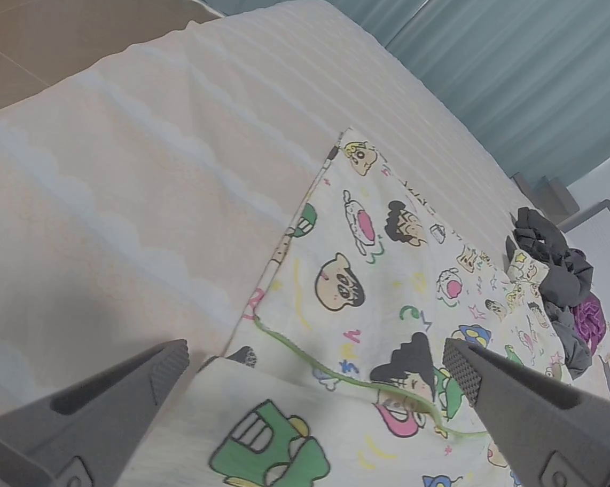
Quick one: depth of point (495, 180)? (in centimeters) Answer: around 84.9 centimeters
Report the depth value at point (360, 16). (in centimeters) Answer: around 103.8 centimeters
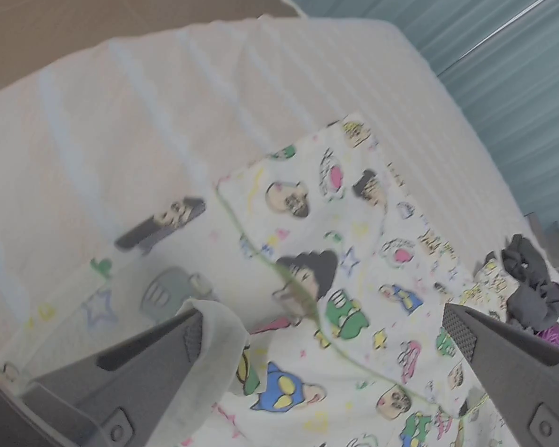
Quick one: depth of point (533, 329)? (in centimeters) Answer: around 35.6 centimeters
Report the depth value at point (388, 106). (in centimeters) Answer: around 41.9 centimeters
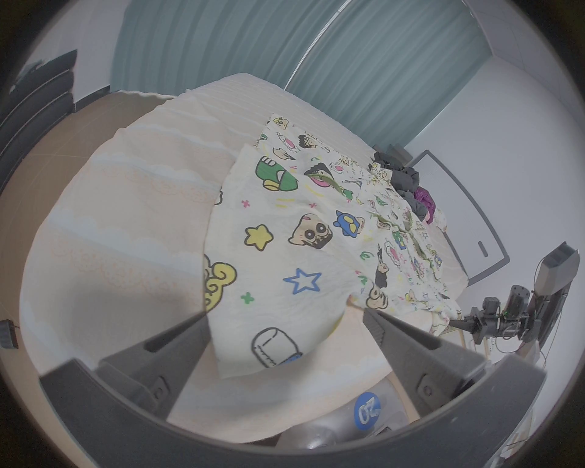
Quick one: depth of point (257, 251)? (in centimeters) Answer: around 11.0 centimeters
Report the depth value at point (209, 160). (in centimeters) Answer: around 15.1 centimeters
